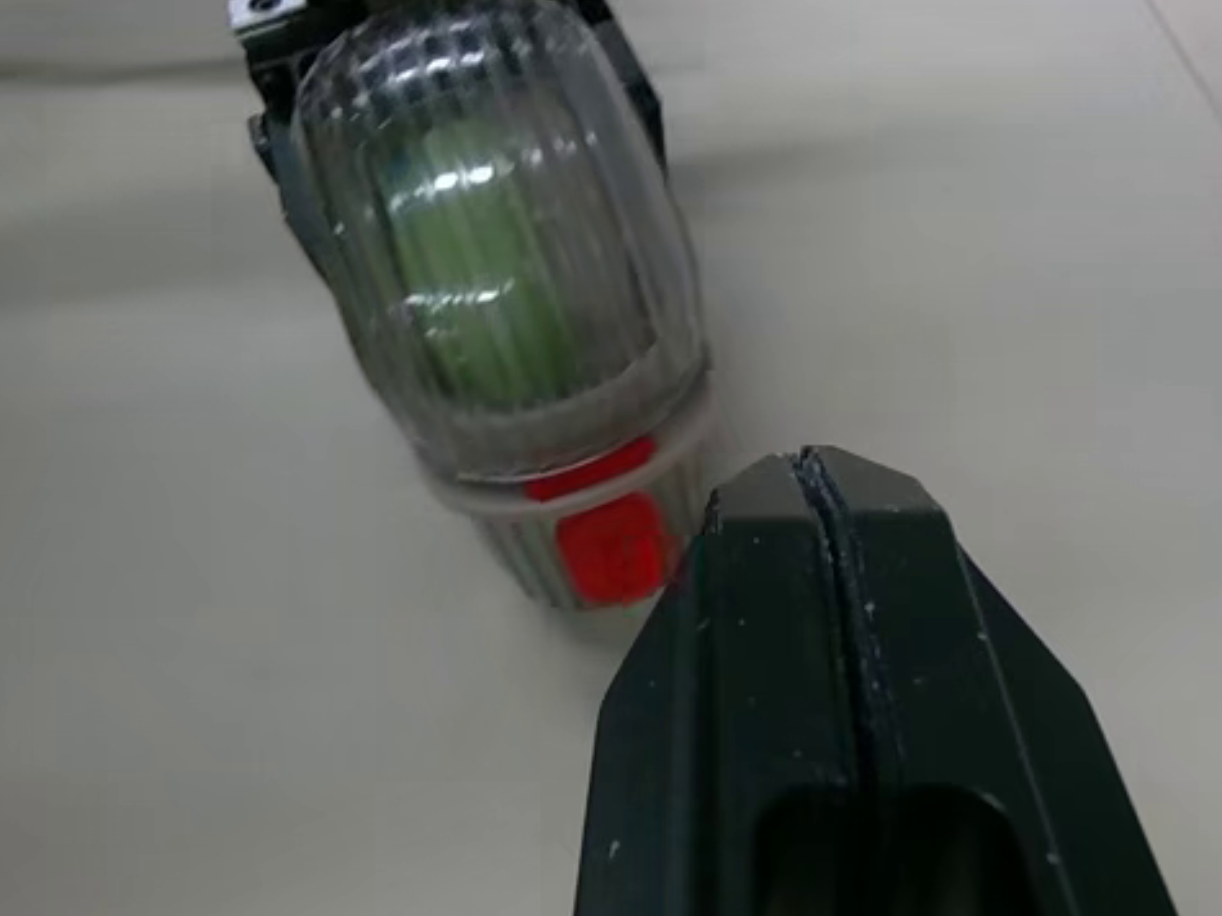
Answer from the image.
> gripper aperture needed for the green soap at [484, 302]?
Side to side, the width of the green soap at [484, 302] is about 1.9 cm.
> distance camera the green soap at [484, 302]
The camera is separated from the green soap at [484, 302] by 13.9 cm.
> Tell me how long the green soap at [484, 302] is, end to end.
In real life, the green soap at [484, 302] is about 4.0 cm long.
